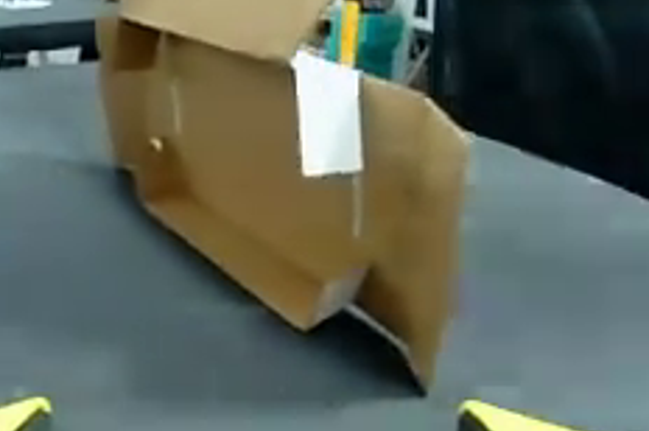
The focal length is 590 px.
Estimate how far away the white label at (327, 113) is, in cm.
26.4
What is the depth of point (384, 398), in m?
0.265
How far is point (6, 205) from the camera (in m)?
0.425
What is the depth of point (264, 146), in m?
0.360
